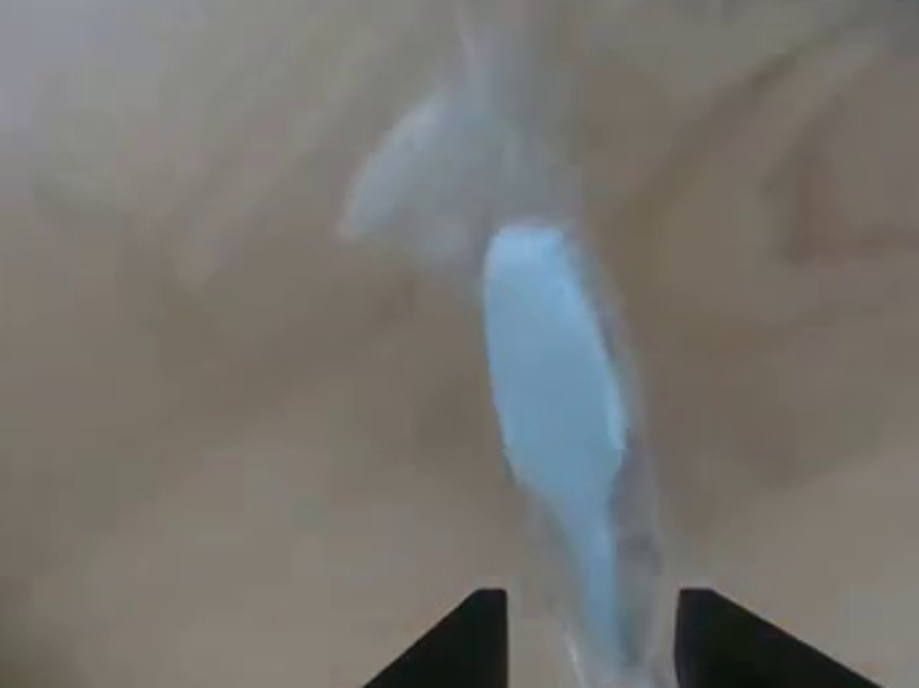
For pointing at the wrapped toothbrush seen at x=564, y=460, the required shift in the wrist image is up.
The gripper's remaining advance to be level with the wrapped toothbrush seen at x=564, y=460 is 0.01 m.
